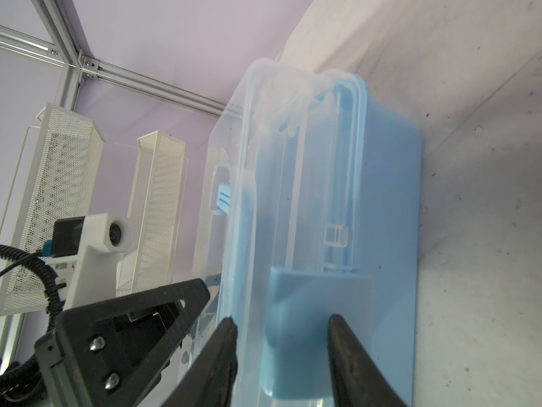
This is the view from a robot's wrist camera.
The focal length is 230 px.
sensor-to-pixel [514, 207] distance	11.5 cm
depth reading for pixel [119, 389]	13.6 cm
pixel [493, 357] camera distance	11.6 cm
